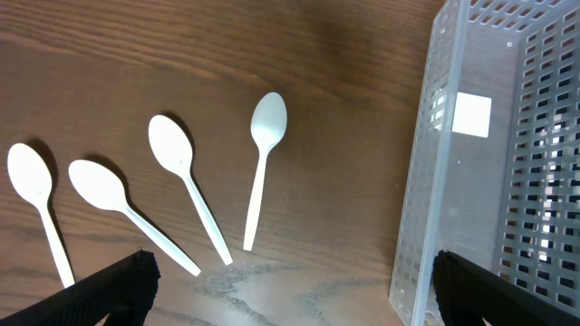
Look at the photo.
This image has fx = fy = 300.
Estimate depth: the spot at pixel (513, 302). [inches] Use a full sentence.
Looking through the camera, the spot at pixel (513, 302) is about 2.5 inches away.
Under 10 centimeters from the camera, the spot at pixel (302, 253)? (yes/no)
no
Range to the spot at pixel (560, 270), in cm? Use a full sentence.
The camera is separated from the spot at pixel (560, 270) by 23.8 centimeters.
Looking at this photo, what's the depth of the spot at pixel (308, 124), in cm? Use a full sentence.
In camera coordinates, the spot at pixel (308, 124) has a depth of 31.8 centimeters.
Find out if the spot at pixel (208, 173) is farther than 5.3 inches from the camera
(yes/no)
yes
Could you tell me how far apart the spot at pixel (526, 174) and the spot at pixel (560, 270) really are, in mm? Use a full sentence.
The distance from the spot at pixel (526, 174) to the spot at pixel (560, 270) is 93 millimeters.
